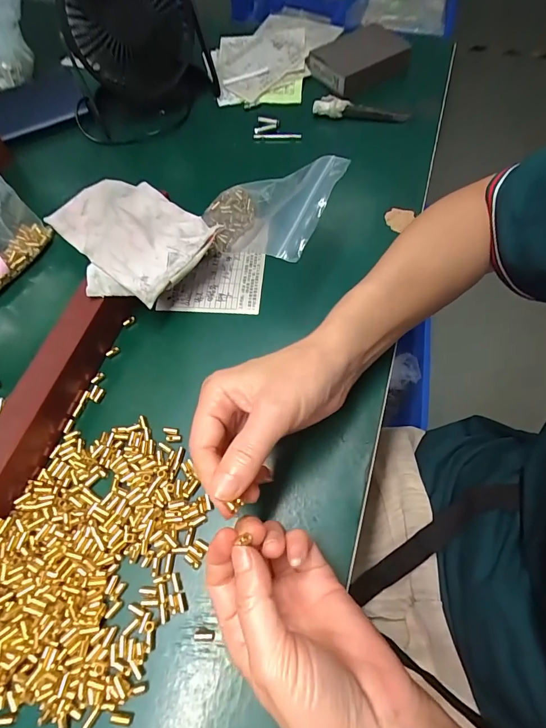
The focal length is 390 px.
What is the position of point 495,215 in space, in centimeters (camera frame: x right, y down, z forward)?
(15.7, -10.4, 27.4)

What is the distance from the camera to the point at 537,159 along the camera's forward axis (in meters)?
0.27

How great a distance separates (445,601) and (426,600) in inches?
0.73

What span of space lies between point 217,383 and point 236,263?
6.25 inches

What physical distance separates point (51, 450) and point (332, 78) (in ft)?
1.53

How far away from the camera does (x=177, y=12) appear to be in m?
0.41

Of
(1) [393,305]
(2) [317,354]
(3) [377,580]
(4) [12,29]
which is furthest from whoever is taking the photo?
(4) [12,29]

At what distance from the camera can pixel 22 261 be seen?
351 mm

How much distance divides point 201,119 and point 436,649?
1.996ft

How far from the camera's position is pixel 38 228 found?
0.36 meters

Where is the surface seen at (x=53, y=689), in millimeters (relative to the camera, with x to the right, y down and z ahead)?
(-122, 181, 215)

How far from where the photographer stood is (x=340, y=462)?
26.9cm

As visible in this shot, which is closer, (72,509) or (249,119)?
(72,509)

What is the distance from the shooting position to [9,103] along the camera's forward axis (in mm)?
462

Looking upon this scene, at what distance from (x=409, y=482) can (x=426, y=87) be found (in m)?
0.55

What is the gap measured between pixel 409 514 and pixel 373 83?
484 millimetres

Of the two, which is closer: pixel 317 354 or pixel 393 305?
pixel 317 354

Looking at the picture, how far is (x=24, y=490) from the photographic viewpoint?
262 mm

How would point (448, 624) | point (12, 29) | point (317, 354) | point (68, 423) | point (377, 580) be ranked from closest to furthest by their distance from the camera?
1. point (317, 354)
2. point (68, 423)
3. point (448, 624)
4. point (377, 580)
5. point (12, 29)

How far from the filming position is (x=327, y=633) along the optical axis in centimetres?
19.3

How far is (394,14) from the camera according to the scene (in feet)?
3.17

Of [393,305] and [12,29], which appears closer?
[393,305]

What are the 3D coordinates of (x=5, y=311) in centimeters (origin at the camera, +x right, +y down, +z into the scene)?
(-24.8, -4.9, 36.0)
